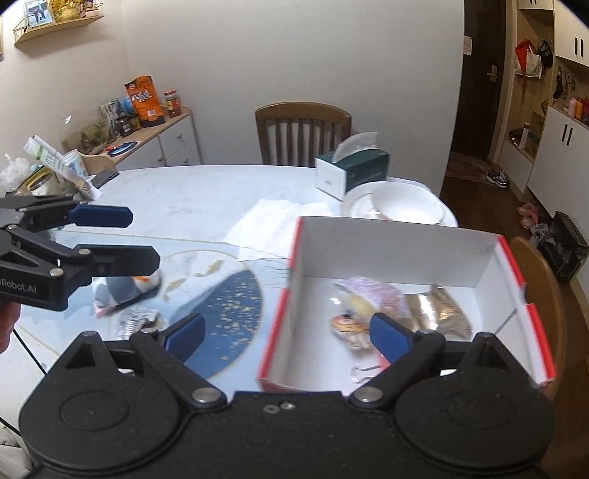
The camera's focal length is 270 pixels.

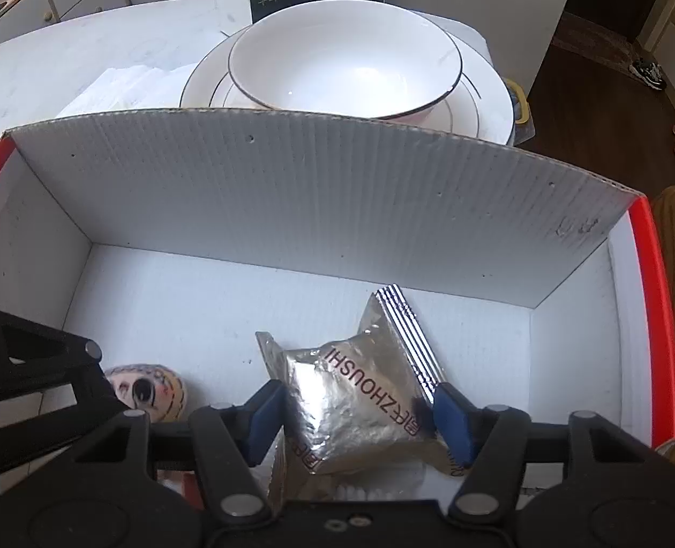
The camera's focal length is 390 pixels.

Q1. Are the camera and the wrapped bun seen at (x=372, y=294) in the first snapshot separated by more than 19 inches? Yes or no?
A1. no

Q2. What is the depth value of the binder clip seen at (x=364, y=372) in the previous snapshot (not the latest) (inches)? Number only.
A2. 11.2

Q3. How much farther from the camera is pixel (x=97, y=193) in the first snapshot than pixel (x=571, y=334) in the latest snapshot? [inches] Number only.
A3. 20.0

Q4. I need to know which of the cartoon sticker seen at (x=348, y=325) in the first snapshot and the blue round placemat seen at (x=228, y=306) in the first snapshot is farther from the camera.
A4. blue round placemat

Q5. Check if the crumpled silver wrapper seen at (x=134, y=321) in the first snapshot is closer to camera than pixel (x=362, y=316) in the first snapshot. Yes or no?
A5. no

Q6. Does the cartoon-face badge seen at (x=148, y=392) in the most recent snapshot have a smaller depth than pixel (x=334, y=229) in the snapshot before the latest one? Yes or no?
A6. yes

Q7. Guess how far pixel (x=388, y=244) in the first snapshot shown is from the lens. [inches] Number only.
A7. 13.1

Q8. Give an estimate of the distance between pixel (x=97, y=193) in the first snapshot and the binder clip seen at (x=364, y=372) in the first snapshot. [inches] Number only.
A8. 32.2

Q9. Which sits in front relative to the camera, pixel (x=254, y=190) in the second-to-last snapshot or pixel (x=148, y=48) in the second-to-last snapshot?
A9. pixel (x=254, y=190) in the second-to-last snapshot

